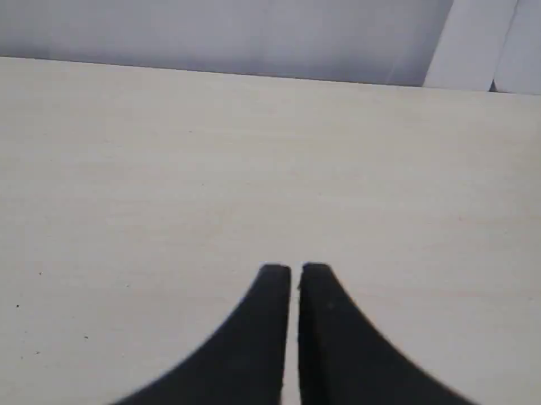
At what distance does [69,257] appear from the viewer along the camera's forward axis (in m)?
0.370

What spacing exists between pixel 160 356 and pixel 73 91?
395 millimetres

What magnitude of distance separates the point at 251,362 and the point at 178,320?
0.886 feet

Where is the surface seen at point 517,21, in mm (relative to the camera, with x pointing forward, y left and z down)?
(701, -350, -256)

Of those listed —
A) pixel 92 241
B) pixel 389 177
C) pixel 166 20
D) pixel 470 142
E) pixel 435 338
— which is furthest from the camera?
pixel 166 20

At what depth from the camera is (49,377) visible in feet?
0.956

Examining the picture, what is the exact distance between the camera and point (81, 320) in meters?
0.325

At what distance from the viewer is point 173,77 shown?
2.158 ft

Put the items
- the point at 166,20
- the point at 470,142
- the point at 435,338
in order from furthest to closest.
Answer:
1. the point at 166,20
2. the point at 470,142
3. the point at 435,338

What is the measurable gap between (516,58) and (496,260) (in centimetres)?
44.4

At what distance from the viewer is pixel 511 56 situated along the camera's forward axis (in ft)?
2.391

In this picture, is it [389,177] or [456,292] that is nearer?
[456,292]

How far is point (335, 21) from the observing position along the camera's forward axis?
692 mm

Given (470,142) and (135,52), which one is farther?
(135,52)

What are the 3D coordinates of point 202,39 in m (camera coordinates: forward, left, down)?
(0.690, 0.093, -0.224)

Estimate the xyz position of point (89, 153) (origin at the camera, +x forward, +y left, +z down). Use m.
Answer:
(0.486, 0.172, -0.047)

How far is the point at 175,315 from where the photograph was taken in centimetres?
33.6

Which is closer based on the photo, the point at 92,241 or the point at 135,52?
the point at 92,241

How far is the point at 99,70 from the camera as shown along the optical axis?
2.141ft

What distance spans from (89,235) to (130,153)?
12.6 cm

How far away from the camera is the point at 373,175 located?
50.8 cm

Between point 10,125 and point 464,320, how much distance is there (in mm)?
456

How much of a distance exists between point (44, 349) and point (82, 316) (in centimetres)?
3.0
